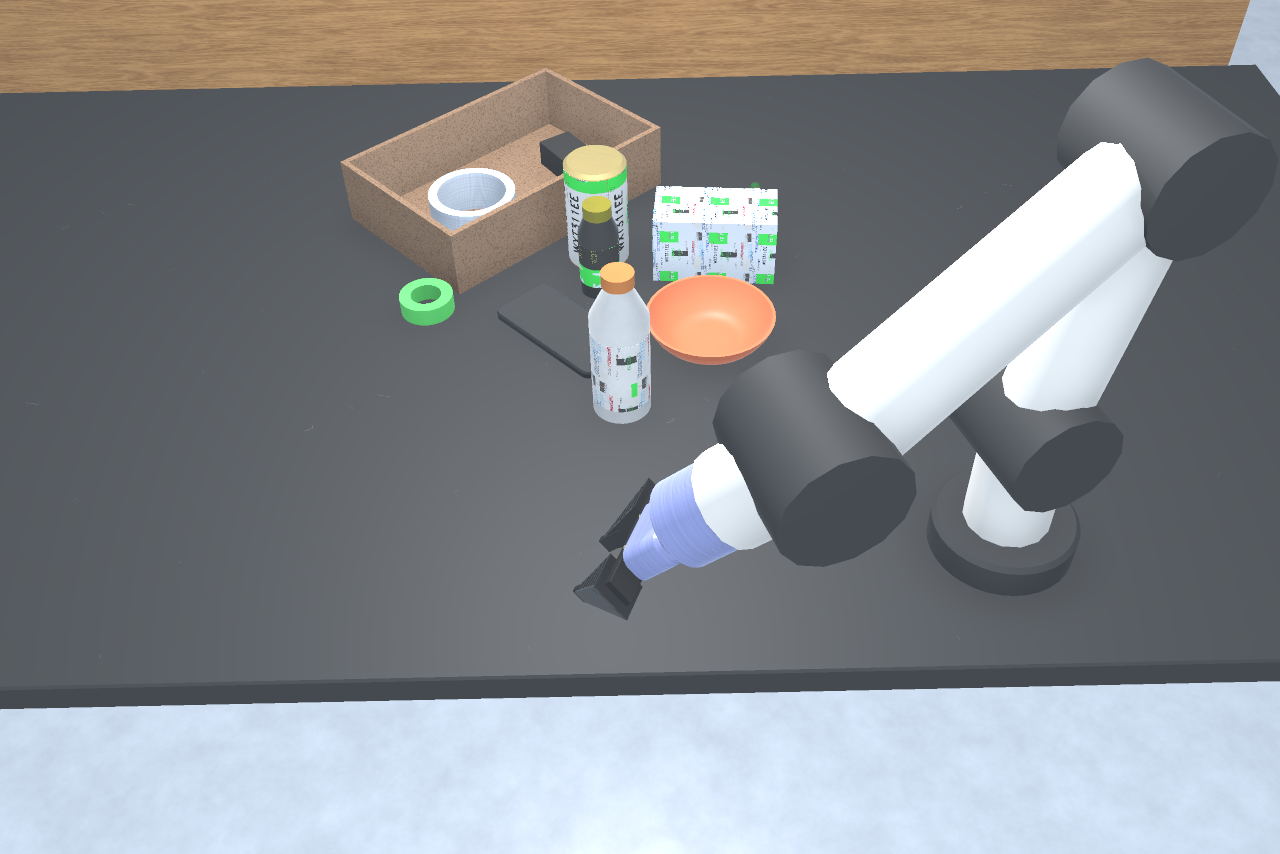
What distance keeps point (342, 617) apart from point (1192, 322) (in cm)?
88.4

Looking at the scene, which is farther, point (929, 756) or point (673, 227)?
point (929, 756)

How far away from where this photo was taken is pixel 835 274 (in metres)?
1.326

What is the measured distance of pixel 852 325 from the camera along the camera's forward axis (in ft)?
4.148

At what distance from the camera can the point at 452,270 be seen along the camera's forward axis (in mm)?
1296

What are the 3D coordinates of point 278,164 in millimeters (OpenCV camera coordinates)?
(-440, -320, 1504)

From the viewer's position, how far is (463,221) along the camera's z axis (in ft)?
4.370

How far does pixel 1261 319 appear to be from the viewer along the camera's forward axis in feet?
4.134

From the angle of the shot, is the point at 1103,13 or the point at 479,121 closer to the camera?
the point at 479,121

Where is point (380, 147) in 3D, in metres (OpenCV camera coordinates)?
(-0.292, -0.314, 1.387)

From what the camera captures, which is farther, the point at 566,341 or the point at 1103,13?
the point at 1103,13

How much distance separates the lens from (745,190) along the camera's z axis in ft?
4.290

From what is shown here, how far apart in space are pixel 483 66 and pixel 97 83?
1.786 feet

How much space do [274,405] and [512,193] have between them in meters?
0.358

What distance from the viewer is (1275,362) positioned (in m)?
1.212

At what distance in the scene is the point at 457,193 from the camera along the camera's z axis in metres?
1.400

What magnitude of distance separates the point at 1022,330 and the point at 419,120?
1.017 metres
